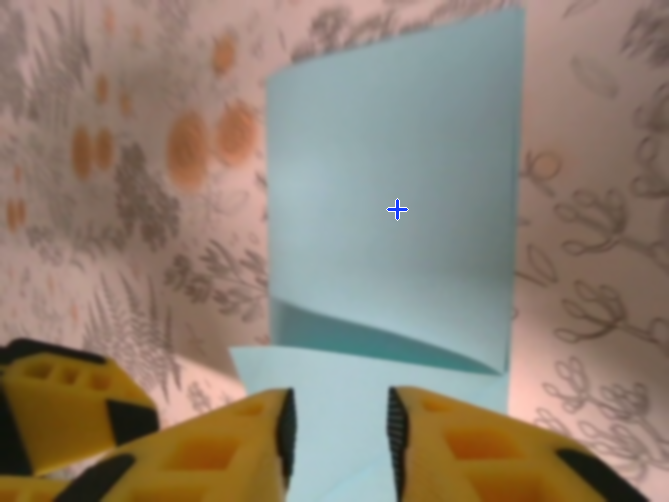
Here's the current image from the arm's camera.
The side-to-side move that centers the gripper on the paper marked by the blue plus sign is 19 mm right.
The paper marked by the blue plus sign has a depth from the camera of 136 mm.
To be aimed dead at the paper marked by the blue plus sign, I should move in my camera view up.
